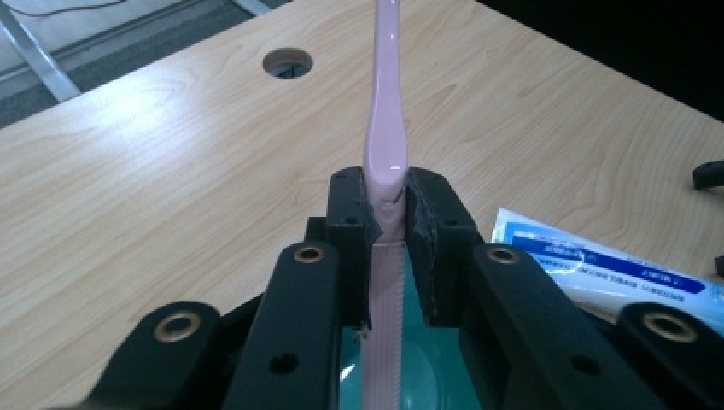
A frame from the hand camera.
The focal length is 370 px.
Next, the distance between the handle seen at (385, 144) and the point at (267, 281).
15.6cm

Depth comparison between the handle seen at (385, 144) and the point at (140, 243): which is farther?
the point at (140, 243)

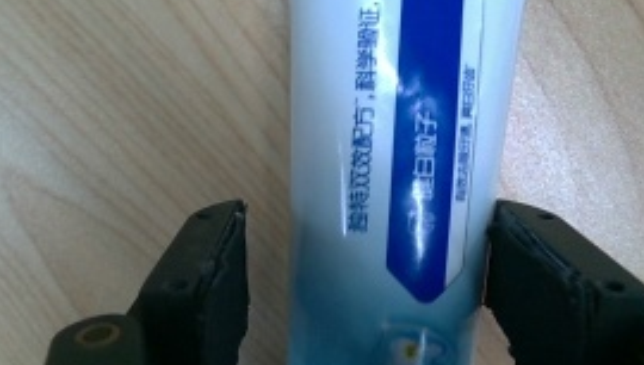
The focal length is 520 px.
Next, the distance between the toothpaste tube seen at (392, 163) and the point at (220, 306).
3.3cm

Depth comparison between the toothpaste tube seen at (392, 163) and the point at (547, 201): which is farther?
the point at (547, 201)

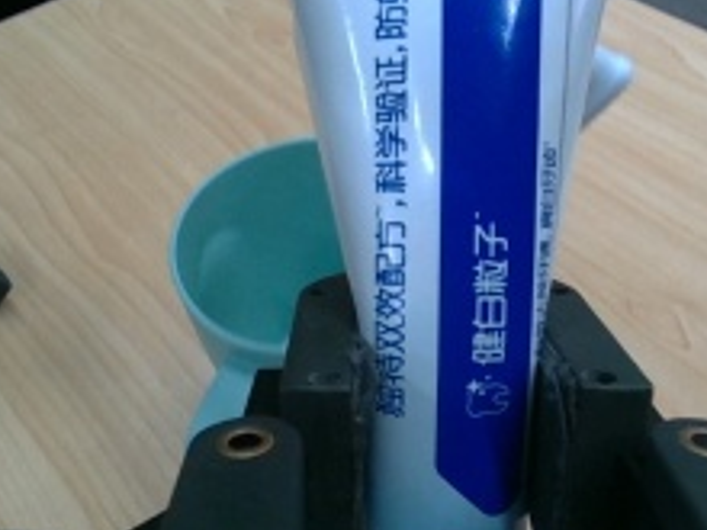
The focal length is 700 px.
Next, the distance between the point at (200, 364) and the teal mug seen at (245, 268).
7.2cm

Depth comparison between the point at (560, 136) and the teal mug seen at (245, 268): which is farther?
the teal mug seen at (245, 268)

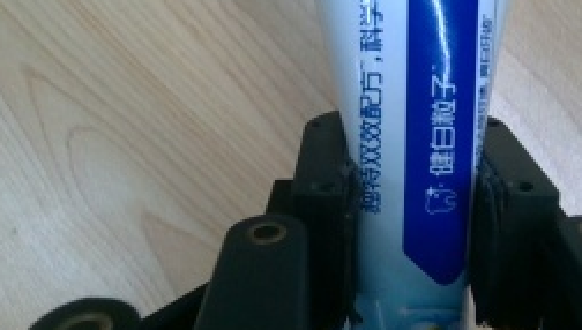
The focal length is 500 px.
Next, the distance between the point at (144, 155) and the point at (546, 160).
14.2cm

